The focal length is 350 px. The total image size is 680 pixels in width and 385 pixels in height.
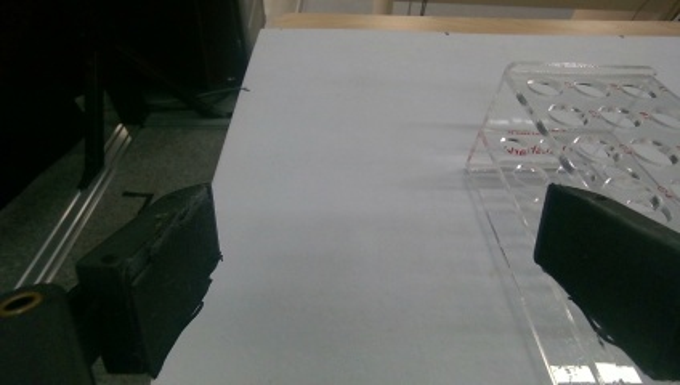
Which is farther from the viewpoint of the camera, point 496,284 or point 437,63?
point 437,63

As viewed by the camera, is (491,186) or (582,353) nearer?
(582,353)

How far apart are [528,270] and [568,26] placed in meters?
0.433

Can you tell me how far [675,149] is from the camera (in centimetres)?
14.1

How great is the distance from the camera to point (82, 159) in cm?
115.7

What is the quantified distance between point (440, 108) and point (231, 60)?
1.296 m

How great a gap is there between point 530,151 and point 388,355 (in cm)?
17.0

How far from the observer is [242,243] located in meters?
0.185

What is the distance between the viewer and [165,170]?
45.46 inches

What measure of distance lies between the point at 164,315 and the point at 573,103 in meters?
0.178

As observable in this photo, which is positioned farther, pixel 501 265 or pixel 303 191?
pixel 303 191

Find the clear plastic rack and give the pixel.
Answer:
[594,119]

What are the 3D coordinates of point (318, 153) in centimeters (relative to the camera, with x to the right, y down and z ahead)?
(-1.4, -2.7, 23.6)

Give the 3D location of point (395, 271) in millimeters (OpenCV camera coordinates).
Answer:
(28, 40, 177)

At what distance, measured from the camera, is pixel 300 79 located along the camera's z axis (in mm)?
300

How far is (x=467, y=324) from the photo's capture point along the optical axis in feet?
0.522

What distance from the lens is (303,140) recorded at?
0.802ft

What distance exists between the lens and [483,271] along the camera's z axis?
0.178 m
